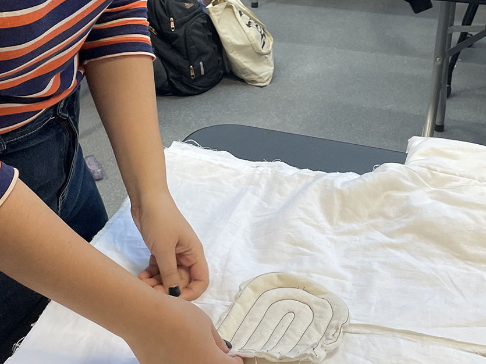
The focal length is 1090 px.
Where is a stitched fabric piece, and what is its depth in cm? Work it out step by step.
Pixel: (283, 319)
Edges: (220, 320), (347, 318)
Size in pixels = sqrt((347 - 220)^2 + (320 - 318)^2) = 127 px
True size: about 14.0 cm
Depth = focal length * true size / size in pixels = 1090 * 14.0 / 127 = 120.2 cm
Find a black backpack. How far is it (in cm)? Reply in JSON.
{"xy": [180, 38], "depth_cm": 287.2}
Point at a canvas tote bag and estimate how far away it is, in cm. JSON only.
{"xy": [240, 33], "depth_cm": 292.9}
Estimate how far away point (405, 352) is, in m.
1.17
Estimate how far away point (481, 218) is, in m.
1.28
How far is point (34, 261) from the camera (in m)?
1.07
